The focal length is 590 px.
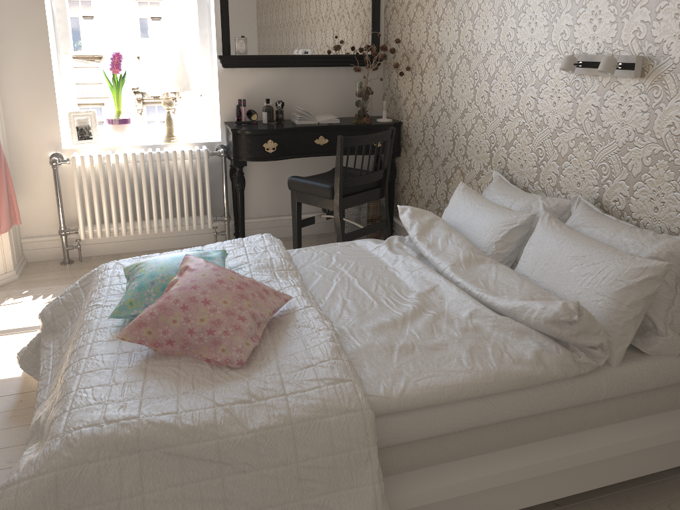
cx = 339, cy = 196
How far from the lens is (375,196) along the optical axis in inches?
131

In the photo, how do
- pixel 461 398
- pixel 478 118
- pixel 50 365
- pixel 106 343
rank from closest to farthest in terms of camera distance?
pixel 461 398 → pixel 106 343 → pixel 50 365 → pixel 478 118

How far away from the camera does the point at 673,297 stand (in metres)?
1.71

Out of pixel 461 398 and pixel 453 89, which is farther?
pixel 453 89

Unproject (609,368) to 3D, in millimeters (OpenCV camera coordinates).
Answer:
(750, 480, 1627)

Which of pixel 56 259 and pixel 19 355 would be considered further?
pixel 56 259

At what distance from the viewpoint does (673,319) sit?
5.59ft

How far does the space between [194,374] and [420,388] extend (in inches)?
22.2

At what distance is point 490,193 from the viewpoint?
2.53m

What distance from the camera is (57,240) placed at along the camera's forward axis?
3.65m

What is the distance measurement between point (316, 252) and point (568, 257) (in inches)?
39.0

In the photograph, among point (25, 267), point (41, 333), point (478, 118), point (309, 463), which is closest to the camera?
point (309, 463)

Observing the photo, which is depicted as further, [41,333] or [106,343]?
[41,333]

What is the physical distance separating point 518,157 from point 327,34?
69.9 inches

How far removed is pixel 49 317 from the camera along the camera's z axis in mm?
2142

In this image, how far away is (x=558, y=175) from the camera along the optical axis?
2359 mm

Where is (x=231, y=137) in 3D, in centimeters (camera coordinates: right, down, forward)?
(-65, -35, 353)

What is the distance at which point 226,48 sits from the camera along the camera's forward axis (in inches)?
145

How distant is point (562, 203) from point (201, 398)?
1527mm

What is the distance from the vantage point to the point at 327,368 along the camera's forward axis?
1.42 metres

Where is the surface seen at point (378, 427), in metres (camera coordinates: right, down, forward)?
(0.09, 0.56, 1.42)

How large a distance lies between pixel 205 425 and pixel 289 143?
7.96 ft

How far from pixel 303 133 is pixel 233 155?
1.45 feet
